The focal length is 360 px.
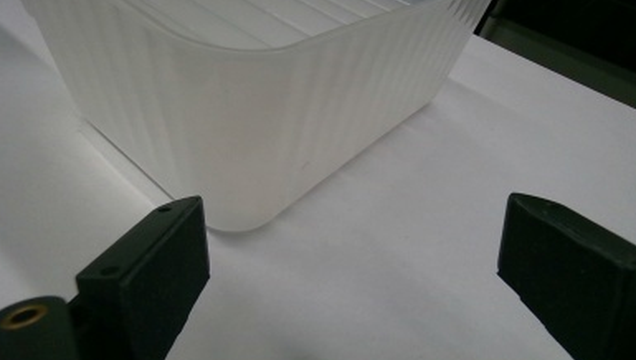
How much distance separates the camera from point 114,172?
0.171 metres

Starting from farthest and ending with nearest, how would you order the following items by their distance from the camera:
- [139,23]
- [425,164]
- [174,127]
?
1. [425,164]
2. [174,127]
3. [139,23]

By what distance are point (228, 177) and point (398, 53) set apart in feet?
0.305

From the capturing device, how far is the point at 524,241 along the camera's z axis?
8.4 centimetres

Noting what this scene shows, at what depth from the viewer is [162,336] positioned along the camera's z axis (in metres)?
0.072

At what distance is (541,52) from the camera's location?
58.40 inches

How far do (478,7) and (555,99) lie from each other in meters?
0.196

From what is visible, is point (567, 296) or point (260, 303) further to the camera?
point (260, 303)

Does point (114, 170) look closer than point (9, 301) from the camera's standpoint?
No

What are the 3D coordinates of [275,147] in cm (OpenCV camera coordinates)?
(-1.5, -1.1, 12.5)

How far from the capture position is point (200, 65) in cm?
9.3

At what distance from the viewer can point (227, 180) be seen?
12.8 cm

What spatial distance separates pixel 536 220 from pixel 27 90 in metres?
0.246

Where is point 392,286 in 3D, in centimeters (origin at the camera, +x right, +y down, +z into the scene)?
(3.3, 4.8, 16.0)

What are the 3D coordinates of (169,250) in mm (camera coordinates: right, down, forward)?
(-30, 14, 73)

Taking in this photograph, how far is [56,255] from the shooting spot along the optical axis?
0.452 ft

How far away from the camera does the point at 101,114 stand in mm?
162

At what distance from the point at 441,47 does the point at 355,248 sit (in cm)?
12.4

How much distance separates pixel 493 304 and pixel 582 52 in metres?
1.726

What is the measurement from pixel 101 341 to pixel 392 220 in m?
0.148

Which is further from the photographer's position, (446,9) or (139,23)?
(446,9)

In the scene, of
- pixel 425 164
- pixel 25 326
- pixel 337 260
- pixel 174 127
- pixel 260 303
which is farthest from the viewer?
pixel 425 164

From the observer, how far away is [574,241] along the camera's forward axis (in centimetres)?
7.0
